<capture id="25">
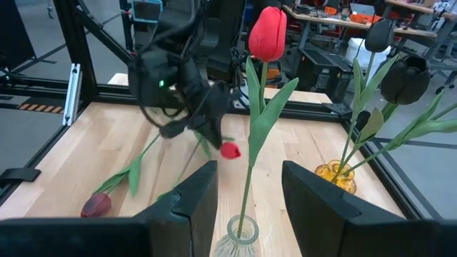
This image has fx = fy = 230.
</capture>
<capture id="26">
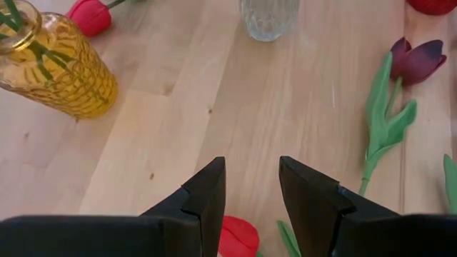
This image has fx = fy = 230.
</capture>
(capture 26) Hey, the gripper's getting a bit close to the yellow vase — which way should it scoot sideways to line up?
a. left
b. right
a. left
